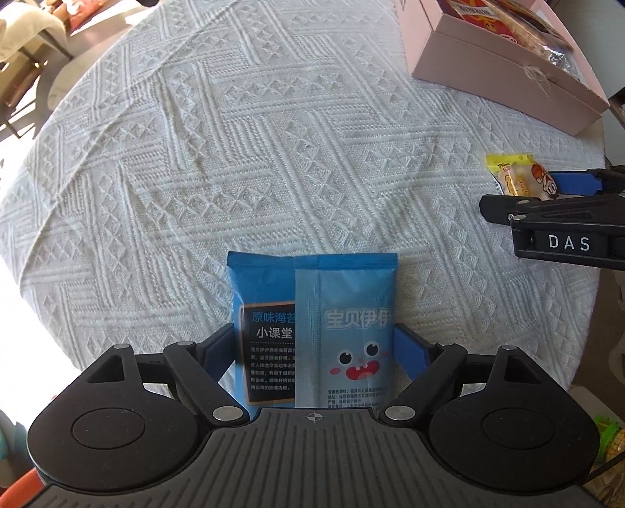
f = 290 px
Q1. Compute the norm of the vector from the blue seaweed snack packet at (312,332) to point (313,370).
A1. 1.9 centimetres

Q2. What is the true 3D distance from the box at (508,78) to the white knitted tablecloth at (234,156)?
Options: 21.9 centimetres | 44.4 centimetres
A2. 21.9 centimetres

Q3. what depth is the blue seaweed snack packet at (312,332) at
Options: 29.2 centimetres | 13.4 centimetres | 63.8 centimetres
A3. 13.4 centimetres

